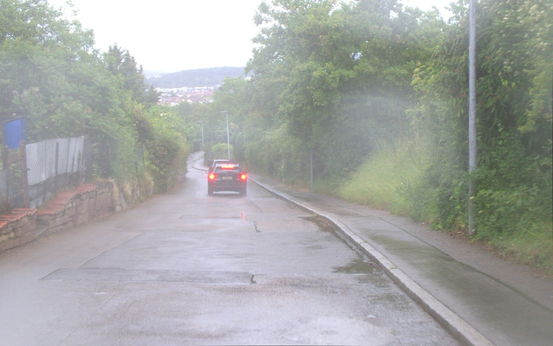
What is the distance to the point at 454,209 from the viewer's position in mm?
17710

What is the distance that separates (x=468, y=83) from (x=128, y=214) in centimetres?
1291

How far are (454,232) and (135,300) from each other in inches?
309

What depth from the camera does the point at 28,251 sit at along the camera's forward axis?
15719 millimetres

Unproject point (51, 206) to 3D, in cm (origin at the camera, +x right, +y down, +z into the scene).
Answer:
(-449, 75, 1986)

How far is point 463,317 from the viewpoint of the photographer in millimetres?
8774

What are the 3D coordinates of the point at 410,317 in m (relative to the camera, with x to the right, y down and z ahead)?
(1.32, 1.43, 9.58)

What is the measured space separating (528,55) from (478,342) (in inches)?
272

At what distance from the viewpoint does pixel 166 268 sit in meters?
13.5

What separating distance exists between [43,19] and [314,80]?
14769 millimetres

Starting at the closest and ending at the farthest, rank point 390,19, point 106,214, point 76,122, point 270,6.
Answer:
point 106,214
point 76,122
point 390,19
point 270,6

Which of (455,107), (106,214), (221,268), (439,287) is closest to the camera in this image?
(439,287)

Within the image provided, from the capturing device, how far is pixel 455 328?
8535 mm

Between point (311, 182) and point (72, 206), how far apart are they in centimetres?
2937

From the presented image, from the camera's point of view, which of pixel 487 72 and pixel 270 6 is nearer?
pixel 487 72

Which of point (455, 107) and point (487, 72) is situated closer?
point (487, 72)

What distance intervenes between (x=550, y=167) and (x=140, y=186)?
21.5 m

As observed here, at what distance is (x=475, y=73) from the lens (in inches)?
621

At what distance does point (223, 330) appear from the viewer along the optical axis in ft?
29.1

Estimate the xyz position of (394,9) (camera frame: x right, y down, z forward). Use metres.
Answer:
(4.01, -5.33, 33.16)

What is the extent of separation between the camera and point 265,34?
4382cm

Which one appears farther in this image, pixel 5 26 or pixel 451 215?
pixel 5 26

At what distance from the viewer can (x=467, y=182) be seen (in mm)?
16827
